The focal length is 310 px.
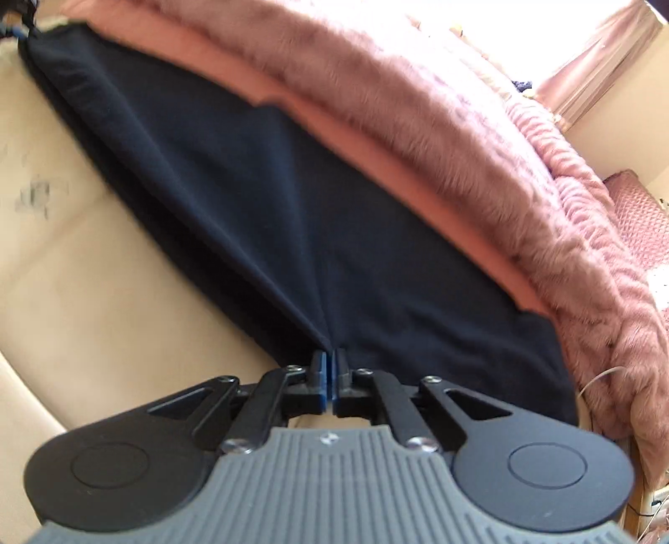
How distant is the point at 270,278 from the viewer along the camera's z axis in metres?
0.167

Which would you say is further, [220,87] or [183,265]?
[220,87]

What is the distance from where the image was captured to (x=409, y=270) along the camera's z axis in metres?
0.278

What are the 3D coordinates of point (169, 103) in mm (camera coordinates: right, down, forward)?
(-147, -160, 221)

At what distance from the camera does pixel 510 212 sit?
0.366 meters

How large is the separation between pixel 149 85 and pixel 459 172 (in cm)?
37.3

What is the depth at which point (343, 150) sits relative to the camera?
332 millimetres

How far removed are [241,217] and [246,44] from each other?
1.004 ft

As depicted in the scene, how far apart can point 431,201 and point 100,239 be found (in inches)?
13.67

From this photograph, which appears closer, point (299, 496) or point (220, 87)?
point (299, 496)

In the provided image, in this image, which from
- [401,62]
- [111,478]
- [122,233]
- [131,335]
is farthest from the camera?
[401,62]

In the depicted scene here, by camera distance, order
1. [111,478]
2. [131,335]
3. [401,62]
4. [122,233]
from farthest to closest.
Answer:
[401,62]
[122,233]
[131,335]
[111,478]

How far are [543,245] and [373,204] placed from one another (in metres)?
0.269

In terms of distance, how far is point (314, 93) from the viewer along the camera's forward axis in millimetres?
337

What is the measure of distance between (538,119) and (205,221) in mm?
1649

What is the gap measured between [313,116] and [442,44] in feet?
6.039

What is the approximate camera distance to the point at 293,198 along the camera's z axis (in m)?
0.241

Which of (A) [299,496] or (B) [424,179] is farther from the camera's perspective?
(B) [424,179]

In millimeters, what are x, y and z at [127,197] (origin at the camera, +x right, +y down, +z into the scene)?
(-135, -55, 168)

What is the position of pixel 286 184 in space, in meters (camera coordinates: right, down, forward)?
(-0.037, -0.077, 0.241)

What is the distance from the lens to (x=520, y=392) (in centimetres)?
25.4

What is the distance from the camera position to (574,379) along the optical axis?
38.3 centimetres

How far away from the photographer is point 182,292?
0.174 metres
